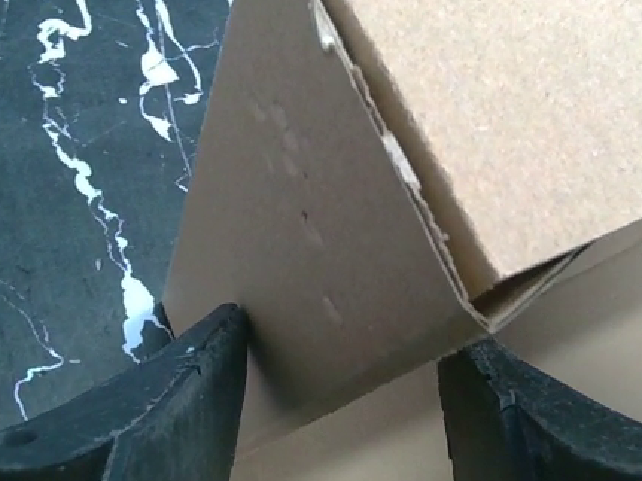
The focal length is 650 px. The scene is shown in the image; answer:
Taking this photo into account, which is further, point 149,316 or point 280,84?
point 149,316

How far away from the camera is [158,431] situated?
0.082 metres

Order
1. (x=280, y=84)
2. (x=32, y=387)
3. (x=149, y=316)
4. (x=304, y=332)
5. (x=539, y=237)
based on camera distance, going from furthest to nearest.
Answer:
1. (x=149, y=316)
2. (x=32, y=387)
3. (x=304, y=332)
4. (x=280, y=84)
5. (x=539, y=237)

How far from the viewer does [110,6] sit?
28.9 cm

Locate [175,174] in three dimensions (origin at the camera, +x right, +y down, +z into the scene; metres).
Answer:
(-0.059, -0.026, 0.264)

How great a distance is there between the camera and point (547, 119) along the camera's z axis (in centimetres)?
7.9

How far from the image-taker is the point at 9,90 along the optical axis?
0.258 metres

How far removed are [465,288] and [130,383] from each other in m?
0.056

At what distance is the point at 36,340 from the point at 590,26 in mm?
201

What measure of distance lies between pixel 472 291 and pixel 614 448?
0.077 ft

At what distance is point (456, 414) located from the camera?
0.119 metres

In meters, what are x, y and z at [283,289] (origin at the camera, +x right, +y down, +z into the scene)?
(-0.007, 0.009, 0.120)

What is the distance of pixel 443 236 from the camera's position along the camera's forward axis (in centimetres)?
7.5

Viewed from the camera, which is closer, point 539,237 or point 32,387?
point 539,237

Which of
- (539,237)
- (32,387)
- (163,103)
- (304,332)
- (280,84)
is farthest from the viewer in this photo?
(163,103)

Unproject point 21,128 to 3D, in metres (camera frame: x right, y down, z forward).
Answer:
(-0.115, -0.043, 0.253)

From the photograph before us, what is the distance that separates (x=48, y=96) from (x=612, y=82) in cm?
23.4

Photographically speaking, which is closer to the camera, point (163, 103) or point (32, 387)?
point (32, 387)

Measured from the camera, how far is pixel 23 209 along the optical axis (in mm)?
240

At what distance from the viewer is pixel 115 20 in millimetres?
286

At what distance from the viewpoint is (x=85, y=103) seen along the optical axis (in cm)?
26.5

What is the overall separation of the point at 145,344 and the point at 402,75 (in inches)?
7.11

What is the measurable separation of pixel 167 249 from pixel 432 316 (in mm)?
185
